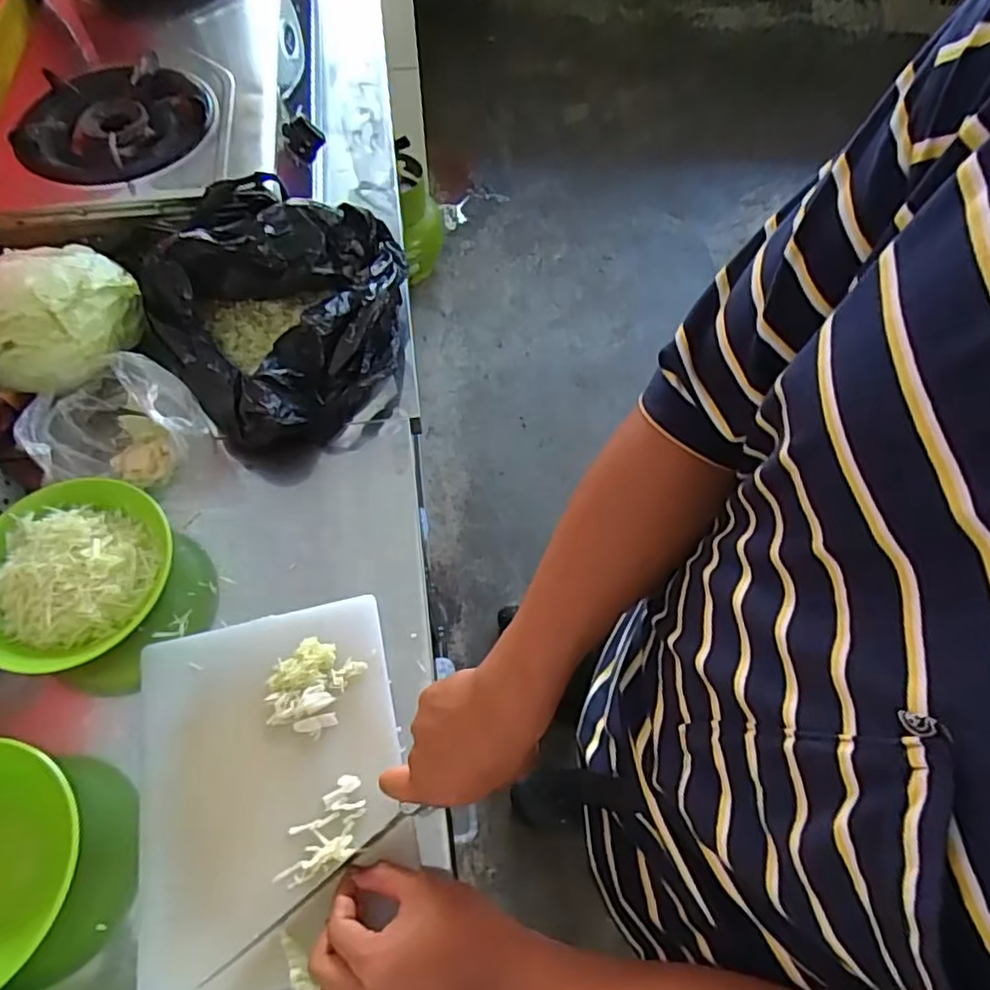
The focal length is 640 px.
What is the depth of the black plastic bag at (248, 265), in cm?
67.6
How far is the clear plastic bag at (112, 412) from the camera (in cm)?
61.5
